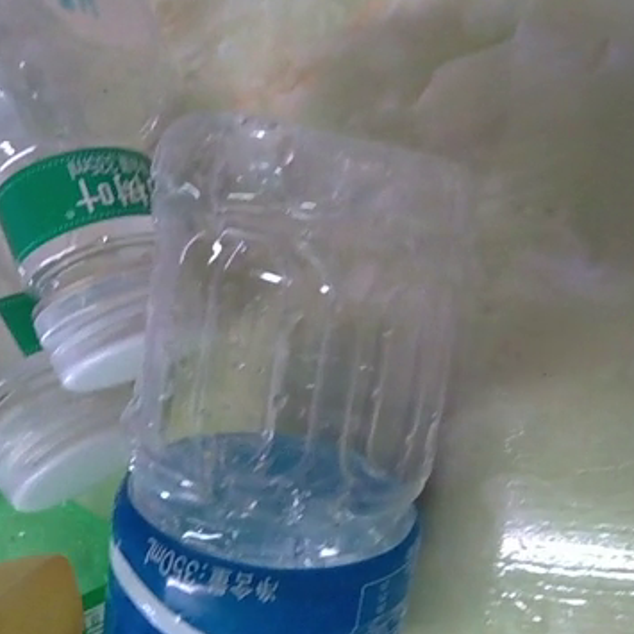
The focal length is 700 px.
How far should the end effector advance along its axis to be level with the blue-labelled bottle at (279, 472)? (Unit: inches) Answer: ~1.6 inches
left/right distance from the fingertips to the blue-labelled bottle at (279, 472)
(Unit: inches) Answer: left 0.9 inches
